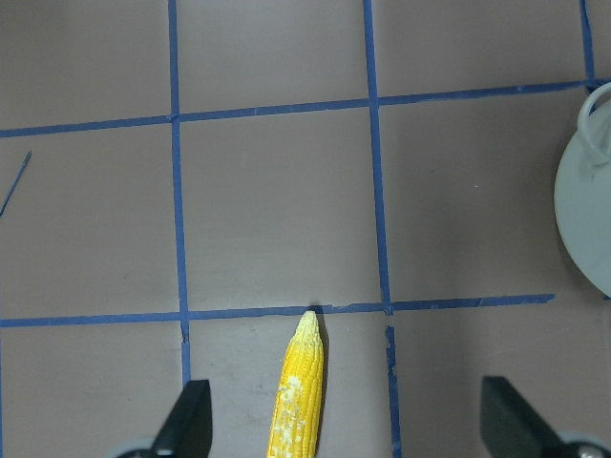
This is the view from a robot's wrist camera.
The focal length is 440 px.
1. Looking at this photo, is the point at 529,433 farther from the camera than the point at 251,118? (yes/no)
No
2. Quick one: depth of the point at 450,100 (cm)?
51.0
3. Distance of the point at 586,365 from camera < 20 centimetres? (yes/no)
No
